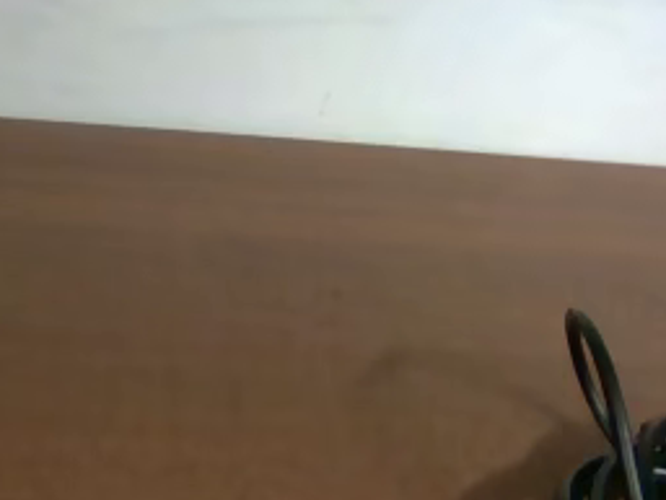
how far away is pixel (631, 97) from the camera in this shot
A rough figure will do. 67 cm
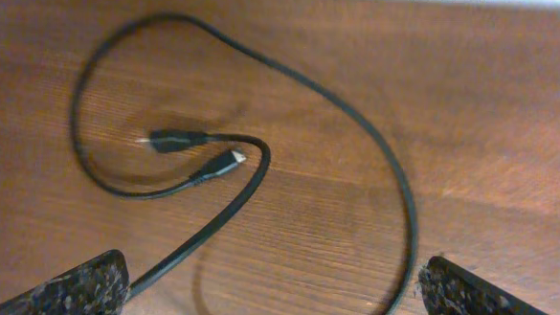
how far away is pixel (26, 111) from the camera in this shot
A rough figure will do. 28 cm
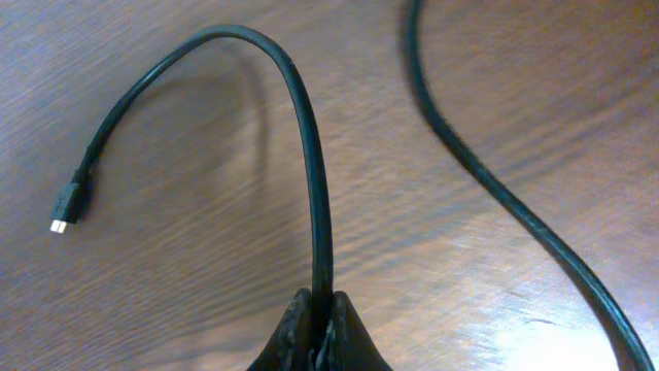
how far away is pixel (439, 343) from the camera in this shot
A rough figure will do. 14 cm
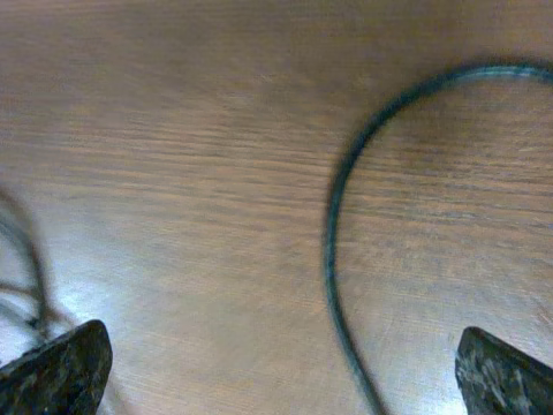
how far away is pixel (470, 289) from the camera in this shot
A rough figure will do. 15 cm
